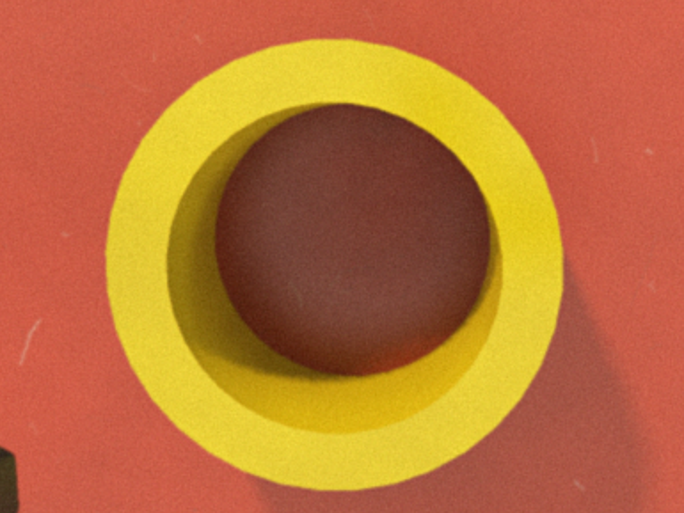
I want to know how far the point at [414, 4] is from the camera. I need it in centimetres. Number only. 25.4
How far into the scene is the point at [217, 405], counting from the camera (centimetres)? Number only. 22.5
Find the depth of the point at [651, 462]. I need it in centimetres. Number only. 26.7
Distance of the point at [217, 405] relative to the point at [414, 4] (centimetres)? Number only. 11.6
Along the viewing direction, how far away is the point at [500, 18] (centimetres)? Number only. 25.2
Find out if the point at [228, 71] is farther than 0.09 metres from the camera yes
